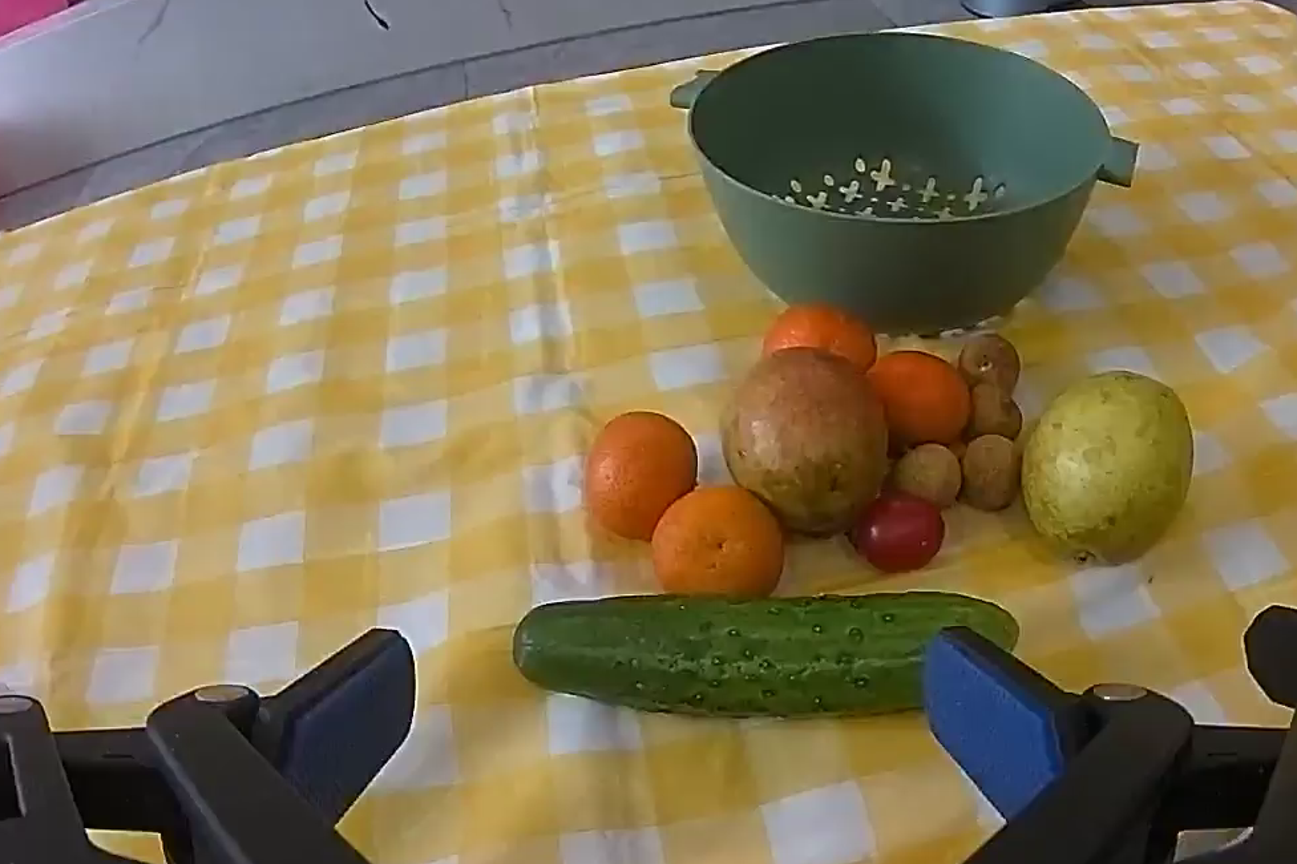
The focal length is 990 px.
### Determine the 3D coordinates of the cucumber in the camera frame, defined as x forward, y right, z up, and express them in metres.
(0.294, 0.023, -0.074)

### Could you estimate the x, y, z coordinates of the yellow-green pear relative to the camera? I'd like them in metres, and the axes are x forward, y right, z up.
(0.314, 0.149, -0.019)

### how far is the empty green colander from the camera along each axis (x forward, y right, z up)? give three numbers in metres.
(0.536, 0.129, 0.125)

